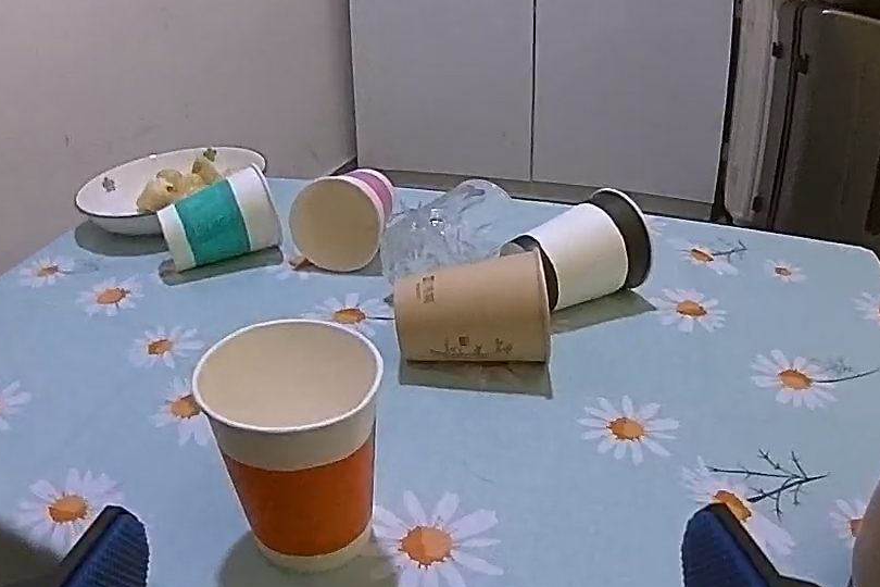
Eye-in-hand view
Suppose a fan blew on the orange-banded paper cup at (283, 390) from the side that faces the centre of the picture. Which way would it get pushed, right or left? -> Left.
To drag the orange-banded paper cup toward the centre of the photo, which way should it be pulled, right or left? -> Right.
